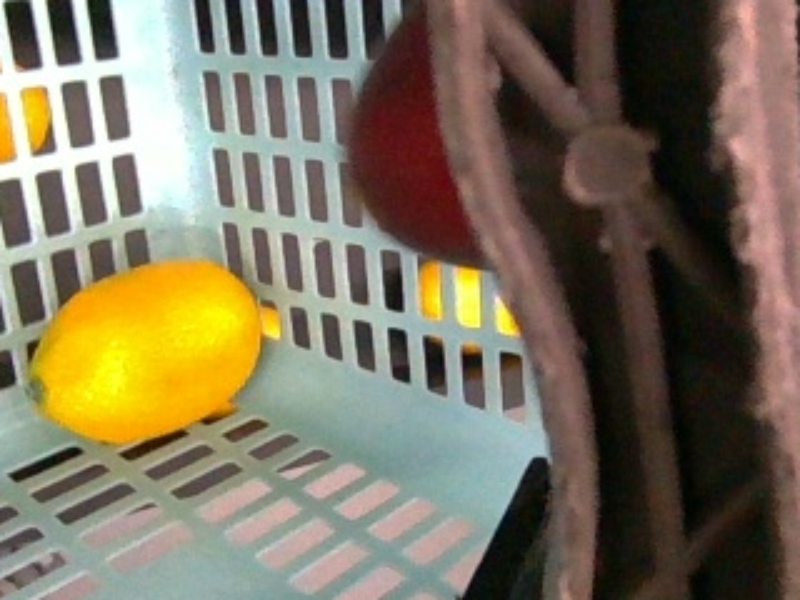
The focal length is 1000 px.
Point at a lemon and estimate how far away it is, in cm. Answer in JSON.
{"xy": [153, 346], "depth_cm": 32.4}
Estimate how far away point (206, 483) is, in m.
0.315
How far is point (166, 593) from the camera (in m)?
0.268
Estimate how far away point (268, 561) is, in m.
0.280
